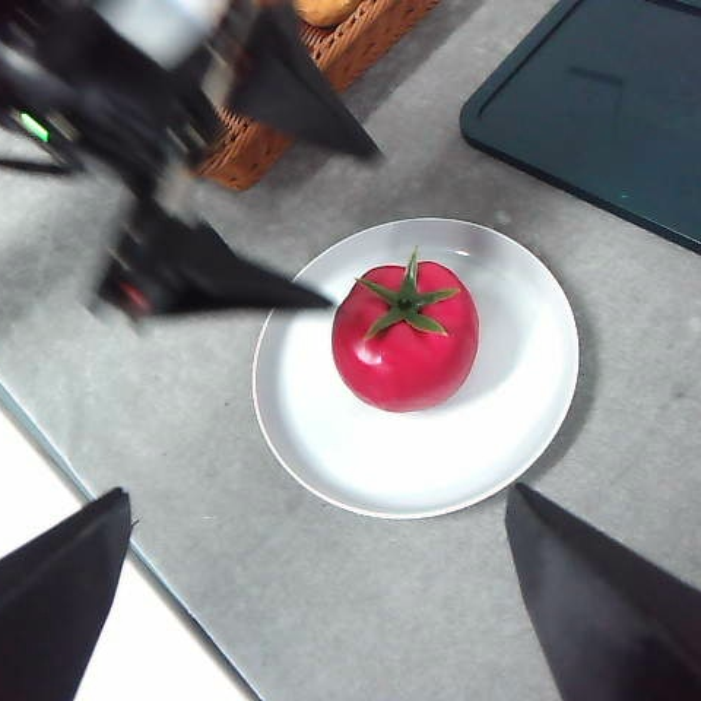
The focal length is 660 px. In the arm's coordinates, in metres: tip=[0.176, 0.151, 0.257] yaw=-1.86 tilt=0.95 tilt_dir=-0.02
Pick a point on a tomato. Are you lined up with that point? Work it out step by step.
Tomato: at (405, 335)
Where the gripper would land if it went straight down: (488, 648)
Error right in the picture ≈ -0.015 m
Error up in the picture ≈ 0.134 m
Picture right, in the arm's axes = (cos(yaw), sin(yaw)) = (cos(-1.86), sin(-1.86)) = (-0.285, -0.958)
Picture up, in the arm's axes = (-sin(yaw), cos(yaw)) = (0.958, -0.285)
Move = error right × picture right + error up × picture up = -0.015 × (-0.285, -0.958) + 0.134 × (0.958, -0.285) = (0.133, -0.024) m
New position = tip + move = (0.176, 0.151) + (0.133, -0.024) = (0.309, 0.127) m
Length of the move = √(0.133² + (-0.024)²) = 0.135 m
Lined up (within 0.02 m)? 0.135 ≥ 0.02, so no
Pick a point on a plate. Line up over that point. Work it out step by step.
Plate: at (482, 454)
Where the gripper would land if it went straight down: (488, 648)
Error right in the picture ≈ 0.009 m
Error up in the picture ≈ 0.092 m
Picture right, in the arm's axes = (cos(yaw), sin(yaw)) = (cos(-1.86), sin(-1.86)) = (-0.285, -0.958)
Picture up, in the arm's axes = (-sin(yaw), cos(yaw)) = (0.958, -0.285)
Move = error right × picture right + error up × picture up = 0.009 × (-0.285, -0.958) + 0.092 × (0.958, -0.285) = (0.086, -0.035) m
New position = tip + move = (0.176, 0.151) + (0.086, -0.035) = (0.262, 0.116) m
Length of the move = √(0.086² + (-0.035)²) = 0.093 m
Already lined up (within 0.02 m)? 0.093 ≥ 0.02, so no
